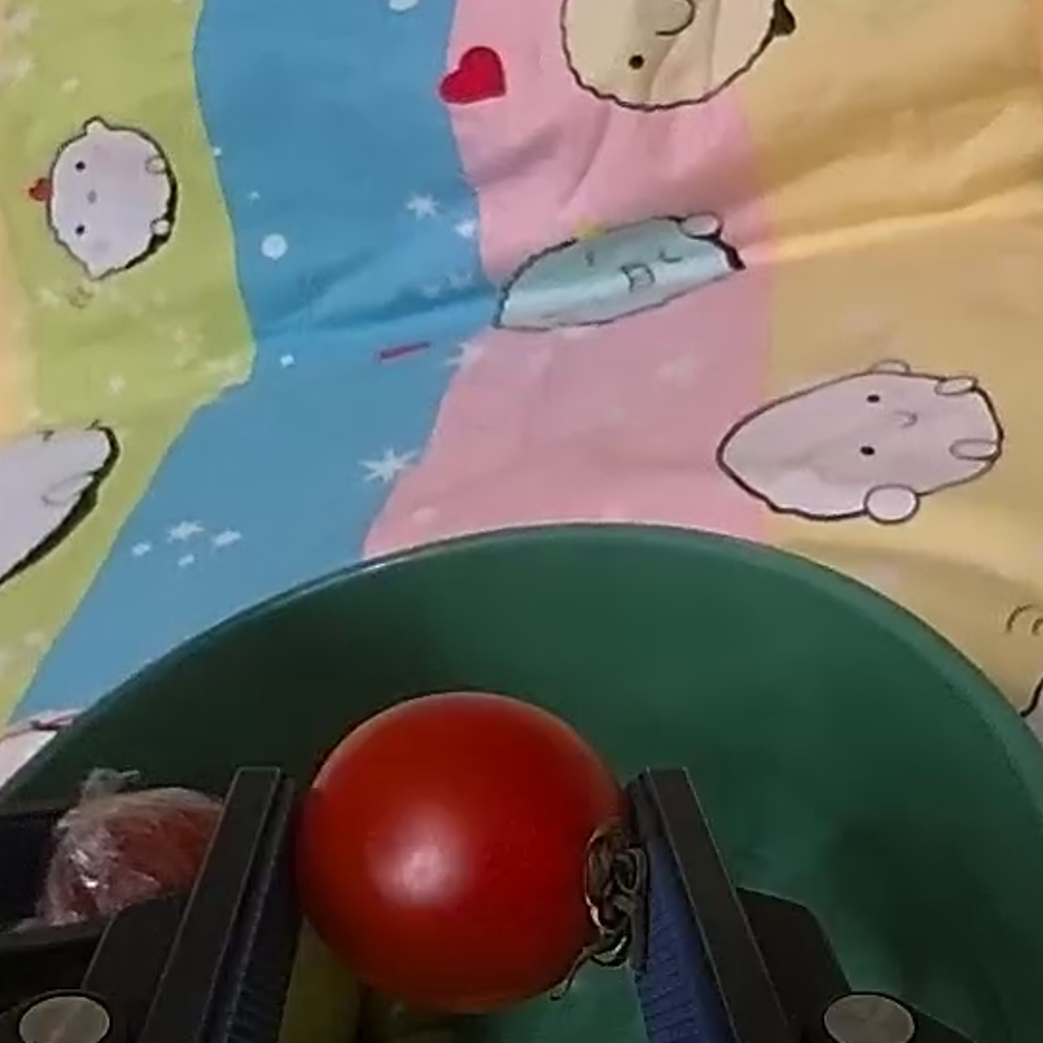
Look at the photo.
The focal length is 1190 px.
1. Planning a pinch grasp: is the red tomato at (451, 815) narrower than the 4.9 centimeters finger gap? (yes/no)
yes
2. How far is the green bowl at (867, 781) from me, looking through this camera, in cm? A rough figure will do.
19 centimeters
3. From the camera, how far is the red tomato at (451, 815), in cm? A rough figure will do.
10 centimeters
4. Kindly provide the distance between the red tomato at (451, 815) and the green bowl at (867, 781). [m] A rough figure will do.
0.11 meters
